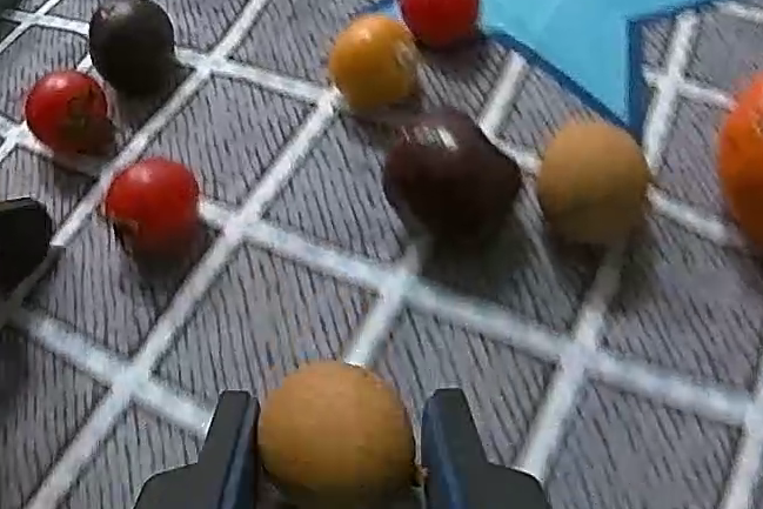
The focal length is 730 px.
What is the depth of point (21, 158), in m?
0.184
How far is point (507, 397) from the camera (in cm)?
13.1
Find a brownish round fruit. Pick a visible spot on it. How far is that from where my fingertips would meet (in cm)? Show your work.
Where the fingertips would meet: pixel (343, 433), depth ≈ 12.9 cm
Brownish round fruit: pixel (332, 424), depth ≈ 10.5 cm
Ahead = object depth - fingertip depth = 10.5 - 12.9 = -2.4 cm
Right of the fingertips ≈ -0.2 cm
Down from the fingertips ≈ -0.8 cm
Straight-line distance = sqrt(ahead^2 + right^2 + down^2) = sqrt((-2.4)^2 + (-0.2)^2 + (-0.8)^2) = 2.5 cm
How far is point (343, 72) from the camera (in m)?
0.171
